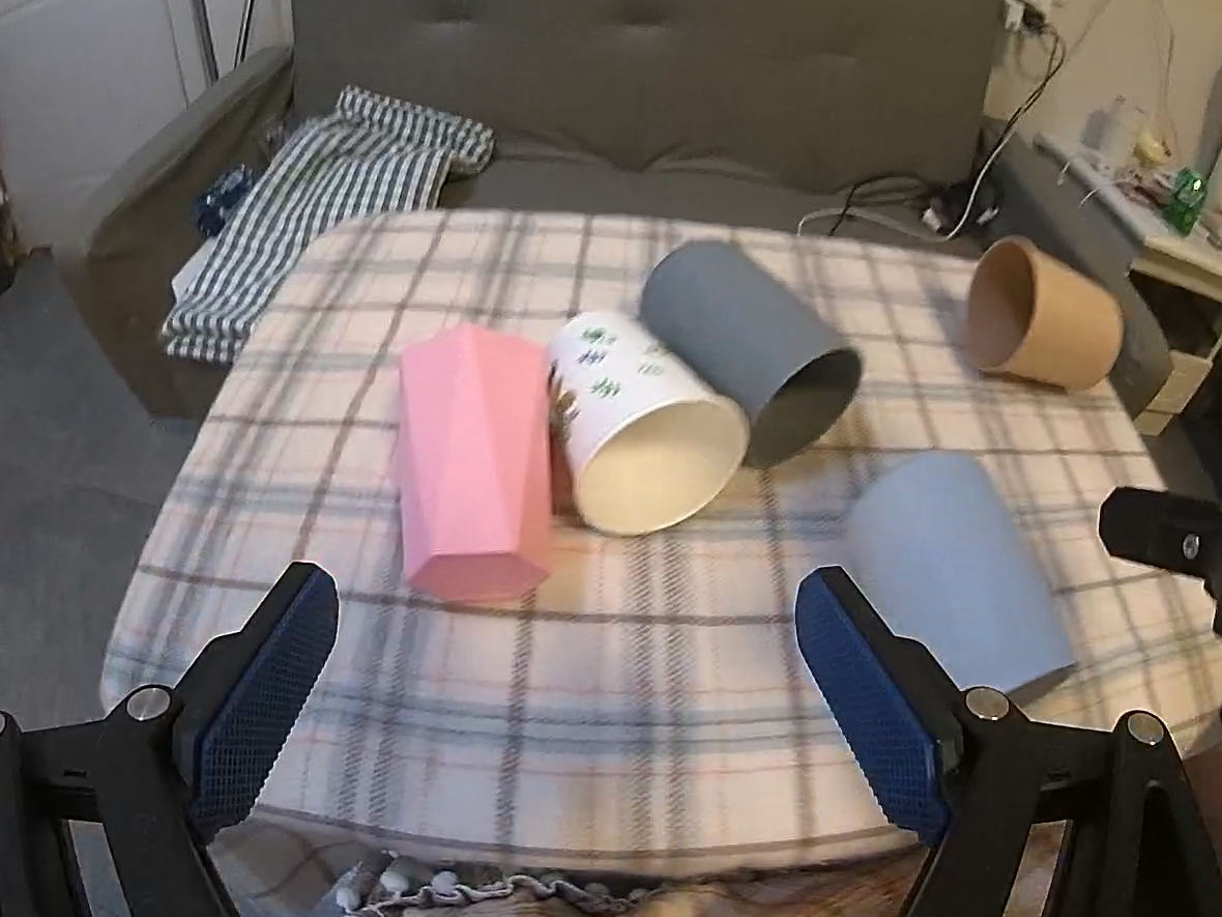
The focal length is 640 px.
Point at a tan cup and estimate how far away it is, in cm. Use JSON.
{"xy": [1040, 322], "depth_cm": 29.0}
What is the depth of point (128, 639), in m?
0.210
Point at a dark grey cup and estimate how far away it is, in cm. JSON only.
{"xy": [711, 304], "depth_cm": 28.2}
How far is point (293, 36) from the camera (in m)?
0.868
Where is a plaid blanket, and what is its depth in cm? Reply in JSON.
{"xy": [637, 715], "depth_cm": 20.9}
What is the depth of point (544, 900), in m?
0.169
